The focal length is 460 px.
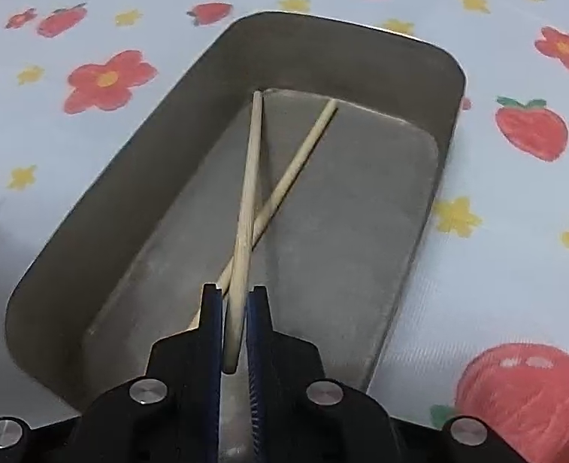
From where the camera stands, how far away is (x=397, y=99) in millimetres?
237

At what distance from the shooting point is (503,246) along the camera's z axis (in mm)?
205

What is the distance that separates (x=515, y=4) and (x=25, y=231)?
0.398 meters

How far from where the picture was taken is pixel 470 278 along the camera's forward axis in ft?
0.649

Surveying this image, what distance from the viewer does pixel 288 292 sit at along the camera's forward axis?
0.648 ft

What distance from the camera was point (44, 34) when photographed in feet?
1.108

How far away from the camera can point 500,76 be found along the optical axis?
0.270 metres

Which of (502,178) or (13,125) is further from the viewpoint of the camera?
(13,125)

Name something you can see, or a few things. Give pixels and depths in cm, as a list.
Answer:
- tray (347, 28): 21.8 cm

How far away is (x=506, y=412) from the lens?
0.537 ft

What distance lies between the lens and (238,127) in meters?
0.251

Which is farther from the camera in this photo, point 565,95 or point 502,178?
point 565,95

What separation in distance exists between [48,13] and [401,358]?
1.354ft

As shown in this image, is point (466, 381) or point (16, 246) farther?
point (16, 246)

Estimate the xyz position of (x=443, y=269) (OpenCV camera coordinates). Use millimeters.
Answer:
(72, 18, 201)

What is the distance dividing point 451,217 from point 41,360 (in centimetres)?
19.1

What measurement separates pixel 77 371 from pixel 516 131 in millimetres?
261

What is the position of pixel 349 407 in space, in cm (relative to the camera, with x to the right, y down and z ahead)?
(1.2, 3.2, 7.9)
